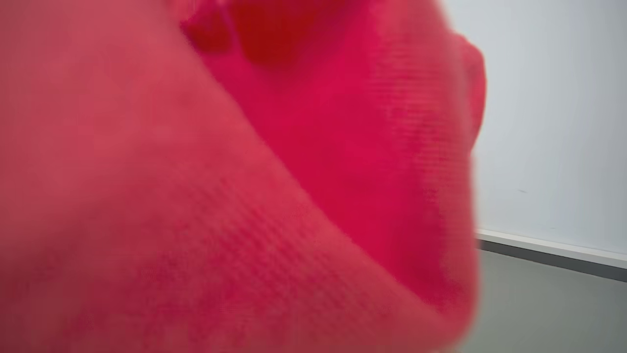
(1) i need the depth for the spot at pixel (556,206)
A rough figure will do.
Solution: ~46 cm.
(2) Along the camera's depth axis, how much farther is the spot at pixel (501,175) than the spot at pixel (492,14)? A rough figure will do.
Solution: ~15 cm.
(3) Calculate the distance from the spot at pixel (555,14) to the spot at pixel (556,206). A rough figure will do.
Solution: ~35 cm.
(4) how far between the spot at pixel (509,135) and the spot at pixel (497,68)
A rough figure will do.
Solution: ~13 cm.
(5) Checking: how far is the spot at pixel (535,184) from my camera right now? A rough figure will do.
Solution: ~46 cm.
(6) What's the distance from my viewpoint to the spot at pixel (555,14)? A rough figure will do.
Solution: ~31 cm.
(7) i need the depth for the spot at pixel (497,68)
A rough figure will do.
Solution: ~38 cm.
